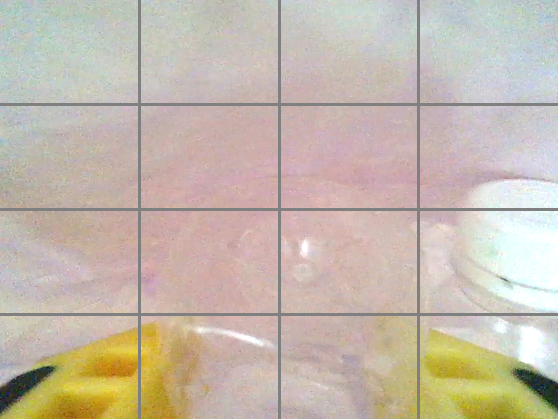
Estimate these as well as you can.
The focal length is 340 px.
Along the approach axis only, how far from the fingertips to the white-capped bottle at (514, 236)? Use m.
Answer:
0.093 m
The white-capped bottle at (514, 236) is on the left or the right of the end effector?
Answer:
right
